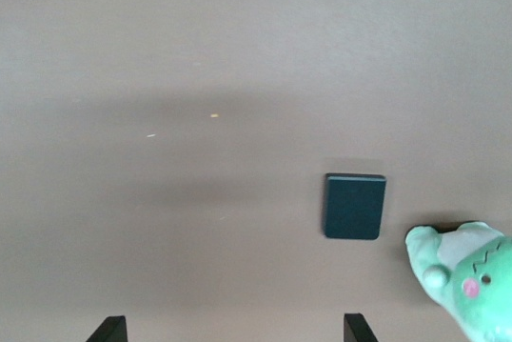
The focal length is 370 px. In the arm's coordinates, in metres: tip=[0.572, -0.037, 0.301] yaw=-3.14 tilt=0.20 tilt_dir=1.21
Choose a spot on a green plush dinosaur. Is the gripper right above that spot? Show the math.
Green plush dinosaur: at (498, 283)
Where the gripper would land: (266, 162)
Error right in the image ≈ 0.208 m
Error up in the image ≈ -0.069 m
Image right, in the arm's axes = (cos(yaw), sin(yaw)) = (cos(-3.14), sin(-3.14)) = (-1.000, -0.002)
Image up, in the arm's axes = (-sin(yaw), cos(yaw)) = (0.002, -1.000)
Move = error right × image right + error up × image up = 0.208 × (-1.000, -0.002) + (-0.069) × (0.002, -1.000) = (-0.208, 0.069) m
Target = tip + move = (0.572, -0.037) + (-0.208, 0.069) = (0.364, 0.032) m
Distance to move = √((-0.208)² + 0.069²) = 0.219 m
Lined up (within 0.02 m)? 0.219 ≥ 0.02, so no
